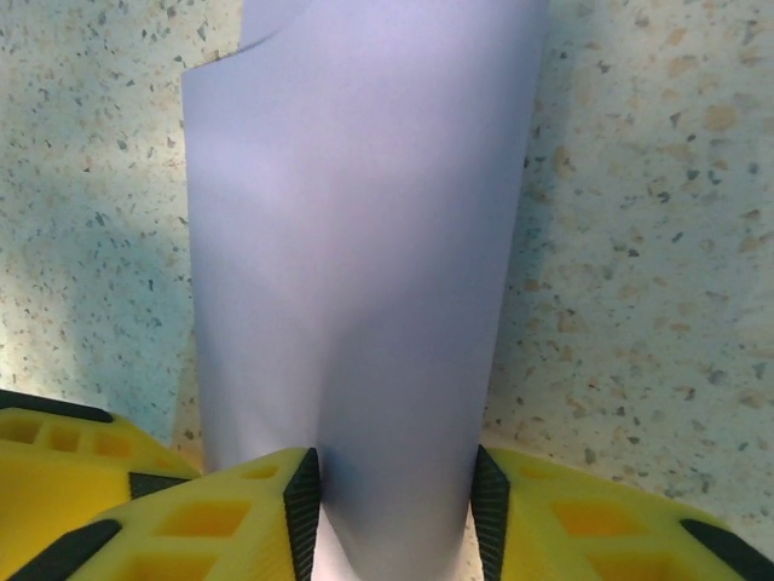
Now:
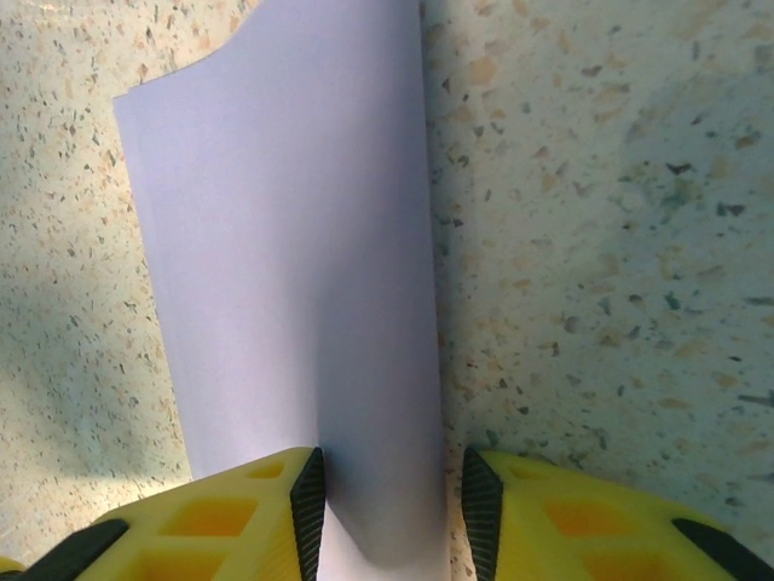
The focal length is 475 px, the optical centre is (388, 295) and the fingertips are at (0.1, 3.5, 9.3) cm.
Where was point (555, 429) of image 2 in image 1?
[661, 464]
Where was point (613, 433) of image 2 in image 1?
[720, 481]
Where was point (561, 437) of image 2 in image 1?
[664, 472]
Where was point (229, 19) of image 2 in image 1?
out of view
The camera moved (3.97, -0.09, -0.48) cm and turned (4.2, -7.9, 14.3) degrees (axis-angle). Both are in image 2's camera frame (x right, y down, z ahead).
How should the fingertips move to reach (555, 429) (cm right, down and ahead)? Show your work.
In image 1: (661, 464)
Lens distortion: small
Corrected for the turn = (661, 464) rotated by (-4.2, 7.9, -14.3) degrees = (809, 432)
Shift in x = 809 - 555 = 254 px
Pixels from centre = 809 - 388 = 421 px
Depth = (focal length * move right - pixels from centre * move ahead) / shift = (475 * 3.97 - 421 * (-0.48)) / 254 = (1885.75 - (-202.08)) / 254 = 2087.83 / 254 = 8.2 cm
Right of the camera = (x - centre x) * depth / focal length = (555 - 388) * 8.2 / 475 = 2.9 cm
Down from the camera = (y - centre y) * depth / focal length = (429 - 295) * 8.2 / 475 = 2.3 cm
From the fingertips = (right, down, depth) - fingertips = (2.9, 2.3, 8.2) - (0.1, 3.5, 9.3) = (2.8, -1.2, -1.1) cm
If I closed now, would that point be between the fingertips? maybe
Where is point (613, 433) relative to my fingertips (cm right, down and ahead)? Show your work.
In image 1: (720, 481)
Lens distortion: small
Corrected for the turn = (720, 481) rotated by (-4.2, 7.9, -14.3) degrees = (888, 437)
Shift in x = 888 - 613 = 275 px
Pixels from centre = 888 - 388 = 500 px
Depth = (focal length * move right - pixels from centre * move ahead) / shift = (475 * 3.97 - 500 * (-0.48)) / 275 = (1885.75 - (-240)) / 275 = 2125.75 / 275 = 7.7 cm
Right of the camera = (x - centre x) * depth / focal length = (613 - 388) * 7.7 / 475 = 3.6 cm
Down from the camera = (y - centre y) * depth / focal length = (433 - 295) * 7.7 / 475 = 2.2 cm
From the fingertips = (right, down, depth) - fingertips = (3.6, 2.2, 7.7) - (0.1, 3.5, 9.3) = (3.5, -1.3, -1.6) cm
If I closed now, would that point be between the fingertips? maybe
